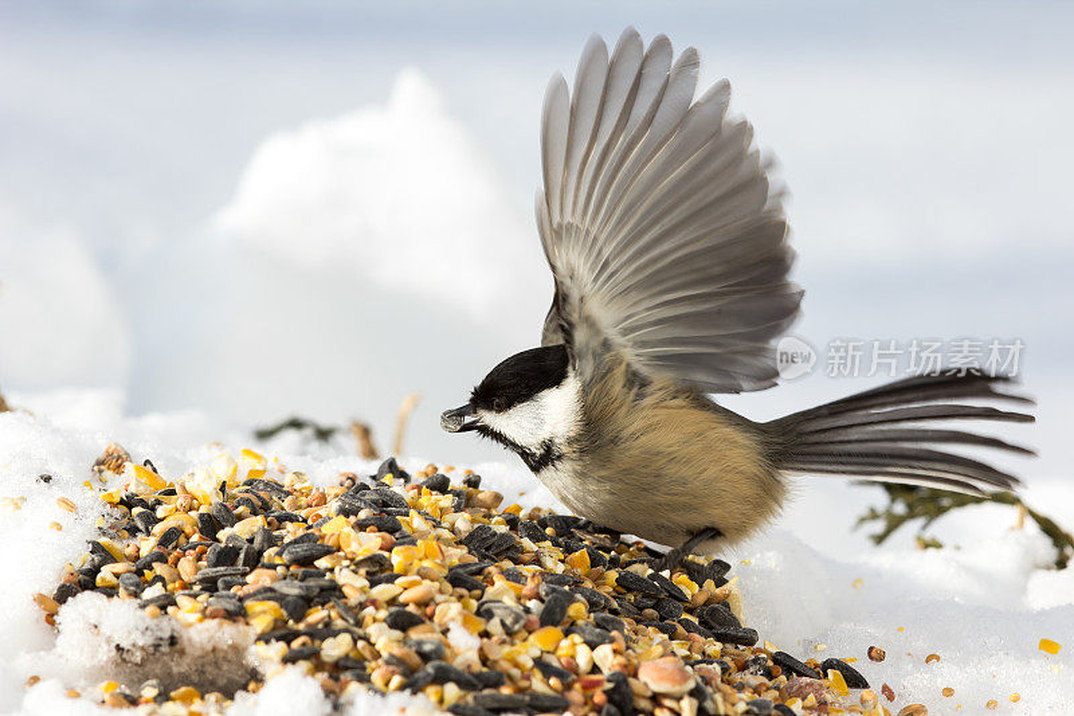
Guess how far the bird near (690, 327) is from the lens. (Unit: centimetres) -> ~32.2cm
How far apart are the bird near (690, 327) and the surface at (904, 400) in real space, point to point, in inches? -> ~2.2in
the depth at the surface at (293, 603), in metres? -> ~0.279m
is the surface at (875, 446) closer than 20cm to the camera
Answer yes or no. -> No
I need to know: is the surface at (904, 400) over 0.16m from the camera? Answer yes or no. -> Yes
